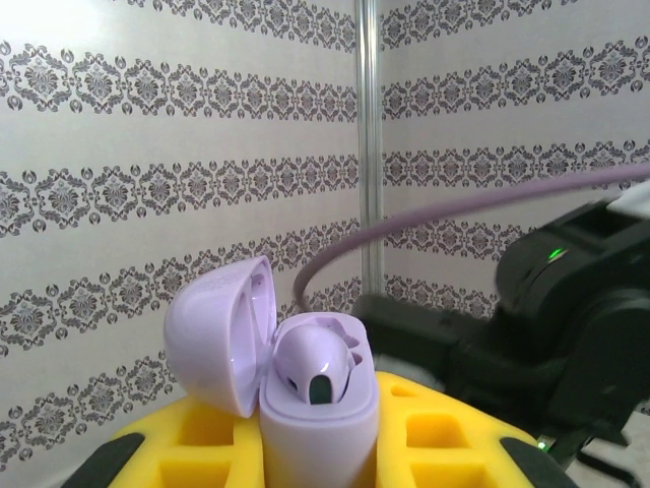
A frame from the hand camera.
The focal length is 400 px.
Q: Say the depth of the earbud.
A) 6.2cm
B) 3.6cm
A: A) 6.2cm
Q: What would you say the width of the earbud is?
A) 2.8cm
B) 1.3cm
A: B) 1.3cm
